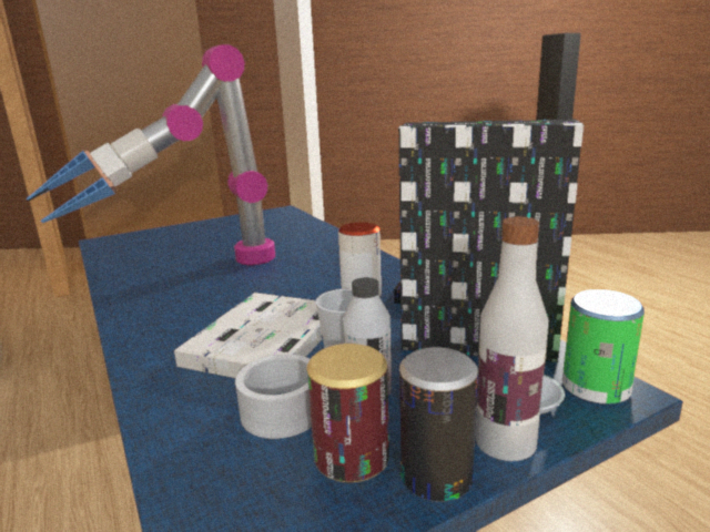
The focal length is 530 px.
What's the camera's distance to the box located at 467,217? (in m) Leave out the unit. 0.639
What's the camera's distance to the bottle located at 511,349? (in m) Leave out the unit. 0.473
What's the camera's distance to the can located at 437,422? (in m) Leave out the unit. 0.436
